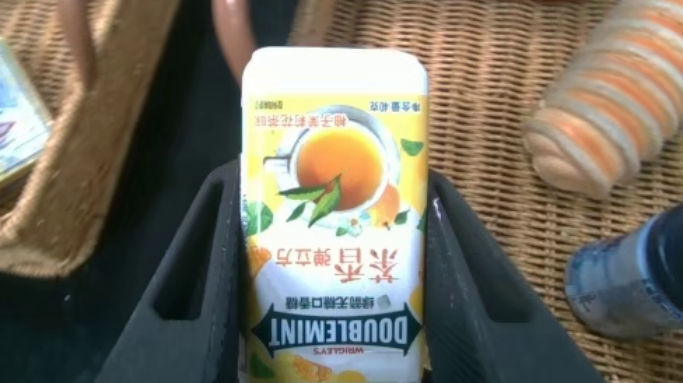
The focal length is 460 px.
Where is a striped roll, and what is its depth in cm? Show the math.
Pixel: (630, 76)
Endpoints: (582, 43), (680, 120)
Size in pixels = sqrt((680 - 582)**2 + (120 - 43)**2) = 125 px
Actual size ~ 6.3 cm
Distance = focal length * actual size / size in pixels = 460 * 6.3 / 125 = 23.2 cm
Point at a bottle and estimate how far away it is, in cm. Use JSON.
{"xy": [672, 271], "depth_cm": 16.2}
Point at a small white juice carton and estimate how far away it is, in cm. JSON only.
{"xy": [333, 109], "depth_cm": 9.5}
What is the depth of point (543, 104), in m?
0.243
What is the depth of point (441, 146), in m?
0.270
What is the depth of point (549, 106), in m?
0.239
